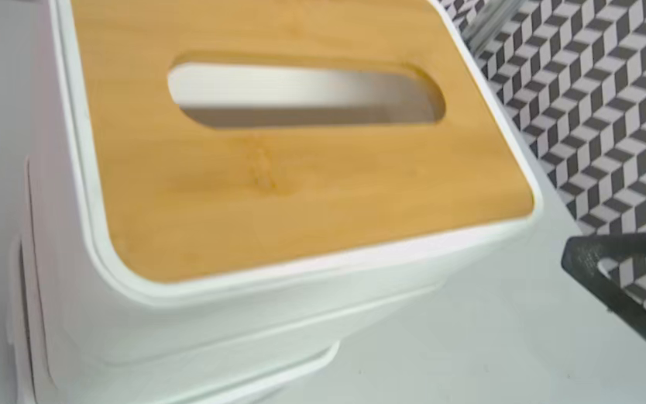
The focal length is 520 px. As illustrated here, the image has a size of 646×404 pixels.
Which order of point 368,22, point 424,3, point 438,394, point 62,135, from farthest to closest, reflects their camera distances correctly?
point 438,394, point 424,3, point 368,22, point 62,135

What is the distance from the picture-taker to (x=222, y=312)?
15.5 cm

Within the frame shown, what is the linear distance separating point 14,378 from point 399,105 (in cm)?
29.3

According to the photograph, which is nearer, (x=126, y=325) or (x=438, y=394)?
(x=126, y=325)

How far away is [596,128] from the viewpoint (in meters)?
0.778

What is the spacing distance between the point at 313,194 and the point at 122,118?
0.062 meters

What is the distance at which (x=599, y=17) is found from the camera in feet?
2.456

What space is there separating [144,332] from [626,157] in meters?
0.766

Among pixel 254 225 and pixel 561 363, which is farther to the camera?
pixel 561 363

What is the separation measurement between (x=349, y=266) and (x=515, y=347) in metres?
0.471

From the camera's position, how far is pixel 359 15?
8.71 inches

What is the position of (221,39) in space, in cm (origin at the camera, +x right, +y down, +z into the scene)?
(-3.5, -5.3, 17.2)

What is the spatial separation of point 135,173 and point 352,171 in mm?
75

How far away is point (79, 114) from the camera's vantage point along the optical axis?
0.131 m

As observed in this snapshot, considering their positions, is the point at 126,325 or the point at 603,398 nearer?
the point at 126,325

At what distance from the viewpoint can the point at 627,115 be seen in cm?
74.6

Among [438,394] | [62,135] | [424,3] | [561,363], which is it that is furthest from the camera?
[561,363]

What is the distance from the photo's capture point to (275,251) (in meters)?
0.151

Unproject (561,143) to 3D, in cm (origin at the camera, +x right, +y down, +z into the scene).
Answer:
(35.1, -8.8, 82.3)

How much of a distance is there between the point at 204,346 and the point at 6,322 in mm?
232

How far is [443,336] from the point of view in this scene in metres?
0.541

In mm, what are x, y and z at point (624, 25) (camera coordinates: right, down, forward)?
(402, -228, 727)

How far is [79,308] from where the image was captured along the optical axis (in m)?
0.144
